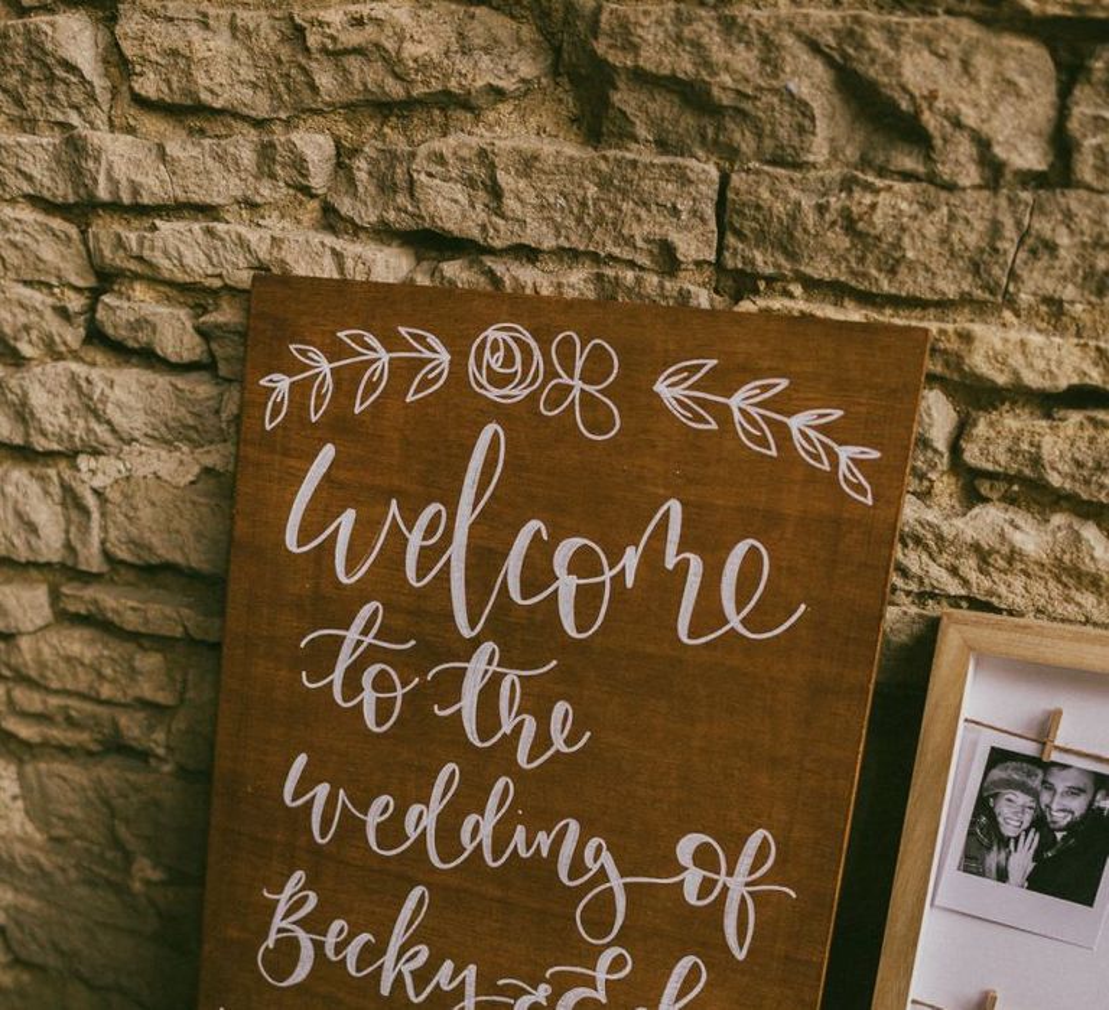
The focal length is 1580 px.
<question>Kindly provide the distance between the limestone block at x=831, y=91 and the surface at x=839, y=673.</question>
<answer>16.5 inches</answer>
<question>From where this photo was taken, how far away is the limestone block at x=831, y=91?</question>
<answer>44.9 inches</answer>
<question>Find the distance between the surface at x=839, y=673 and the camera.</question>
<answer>43.8 inches</answer>
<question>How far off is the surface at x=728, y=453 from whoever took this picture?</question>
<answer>44.4 inches</answer>
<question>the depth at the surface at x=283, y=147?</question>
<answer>49.4 inches</answer>
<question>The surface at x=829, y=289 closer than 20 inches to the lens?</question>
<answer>no</answer>
